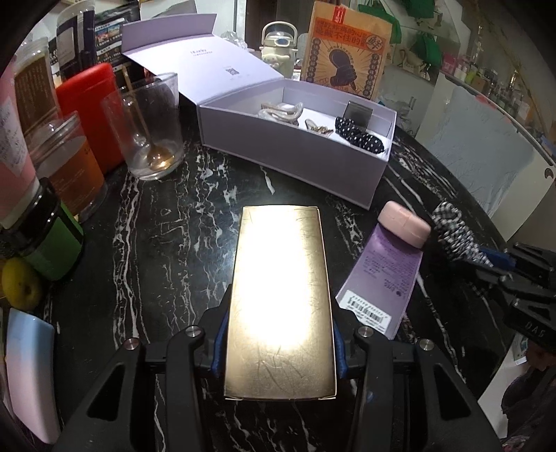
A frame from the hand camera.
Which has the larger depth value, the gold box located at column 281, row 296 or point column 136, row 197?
The farther one is point column 136, row 197.
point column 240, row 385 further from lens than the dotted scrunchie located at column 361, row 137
nope
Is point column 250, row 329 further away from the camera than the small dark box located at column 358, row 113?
nope
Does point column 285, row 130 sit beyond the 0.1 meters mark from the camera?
yep
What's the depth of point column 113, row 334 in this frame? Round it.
Estimated at 4 inches.
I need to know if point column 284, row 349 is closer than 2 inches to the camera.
nope
